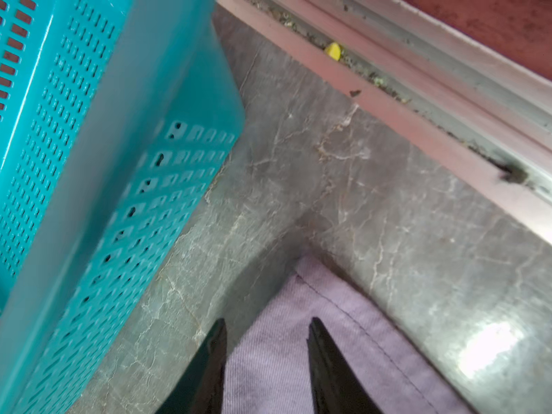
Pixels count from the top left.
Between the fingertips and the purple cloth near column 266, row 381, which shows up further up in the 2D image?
In the 2D image, the fingertips appear further up.

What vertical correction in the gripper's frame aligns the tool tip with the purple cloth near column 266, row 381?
Move the gripper 5.9 cm down.

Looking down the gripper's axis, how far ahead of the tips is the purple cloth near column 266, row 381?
Estimated 1.5 cm.

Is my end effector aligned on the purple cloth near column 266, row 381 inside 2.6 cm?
No

